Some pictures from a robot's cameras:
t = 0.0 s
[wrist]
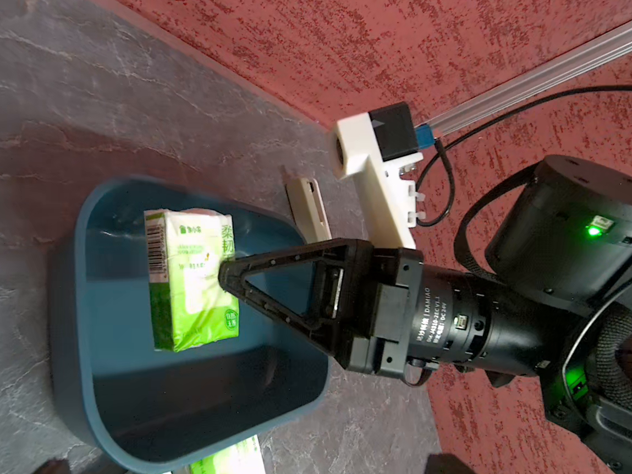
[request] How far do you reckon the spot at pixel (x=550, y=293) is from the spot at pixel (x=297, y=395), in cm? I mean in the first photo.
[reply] ~19.7cm
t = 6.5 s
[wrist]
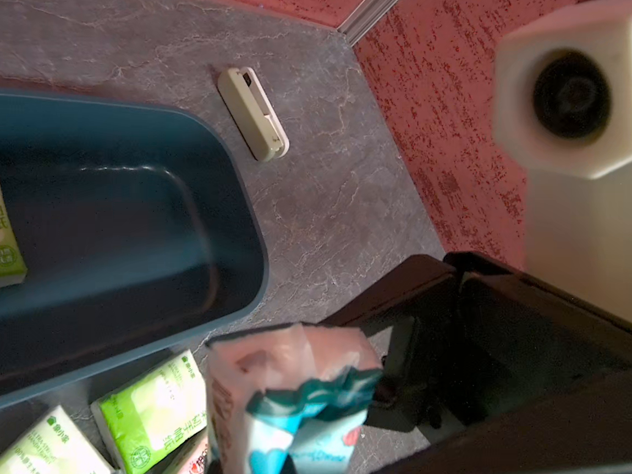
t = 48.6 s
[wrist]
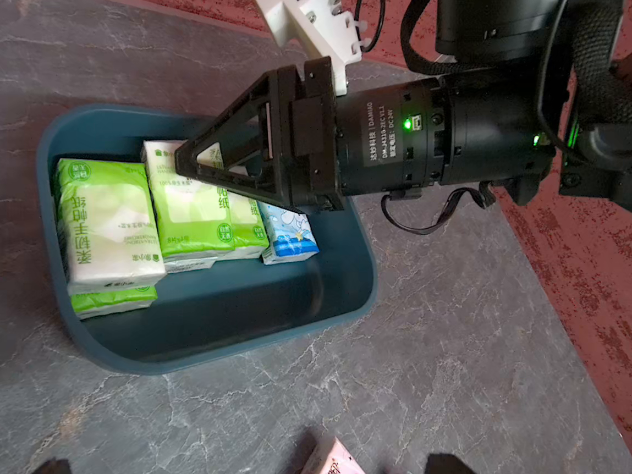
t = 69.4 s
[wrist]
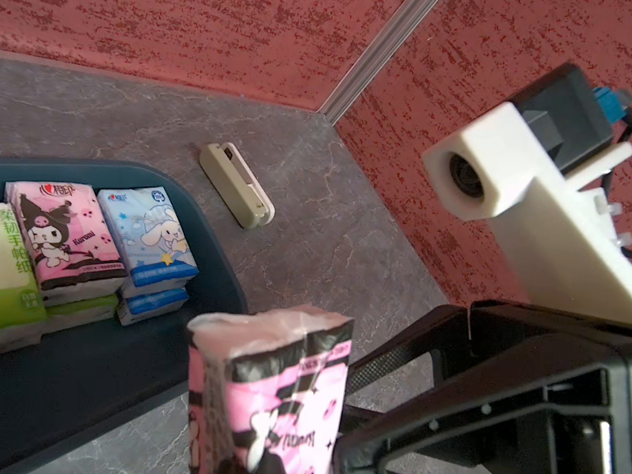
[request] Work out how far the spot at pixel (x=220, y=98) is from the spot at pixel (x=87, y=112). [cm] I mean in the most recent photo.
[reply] ~21.9cm
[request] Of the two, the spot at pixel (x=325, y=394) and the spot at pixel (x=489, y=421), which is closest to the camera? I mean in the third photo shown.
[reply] the spot at pixel (x=325, y=394)
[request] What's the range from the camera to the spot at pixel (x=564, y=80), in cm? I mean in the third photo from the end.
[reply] ~10.3cm
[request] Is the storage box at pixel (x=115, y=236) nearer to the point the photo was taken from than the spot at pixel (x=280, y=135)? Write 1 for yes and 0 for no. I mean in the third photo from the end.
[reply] 1
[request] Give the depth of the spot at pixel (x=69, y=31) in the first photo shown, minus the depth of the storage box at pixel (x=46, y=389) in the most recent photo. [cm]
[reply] 7.6cm
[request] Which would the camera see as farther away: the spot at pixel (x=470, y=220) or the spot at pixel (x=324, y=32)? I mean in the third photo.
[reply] the spot at pixel (x=470, y=220)
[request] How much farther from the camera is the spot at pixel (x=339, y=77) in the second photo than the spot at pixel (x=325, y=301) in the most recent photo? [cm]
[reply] 22.0cm
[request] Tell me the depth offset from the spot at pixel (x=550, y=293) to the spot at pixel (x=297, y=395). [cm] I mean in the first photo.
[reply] ~9.7cm
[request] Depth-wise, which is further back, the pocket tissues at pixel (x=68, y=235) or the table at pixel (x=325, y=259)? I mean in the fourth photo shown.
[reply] the table
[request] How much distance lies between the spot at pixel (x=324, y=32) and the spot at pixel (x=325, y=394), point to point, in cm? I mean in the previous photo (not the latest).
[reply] ~25.6cm
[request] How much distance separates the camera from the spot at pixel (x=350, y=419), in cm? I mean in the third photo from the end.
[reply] ~9.6cm
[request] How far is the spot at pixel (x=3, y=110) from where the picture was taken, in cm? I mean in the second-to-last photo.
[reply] ~24.1cm
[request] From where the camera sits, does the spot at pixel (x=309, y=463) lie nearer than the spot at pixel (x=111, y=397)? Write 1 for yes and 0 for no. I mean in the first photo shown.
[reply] 0
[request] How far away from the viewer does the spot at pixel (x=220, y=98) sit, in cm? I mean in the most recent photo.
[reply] ~53.9cm
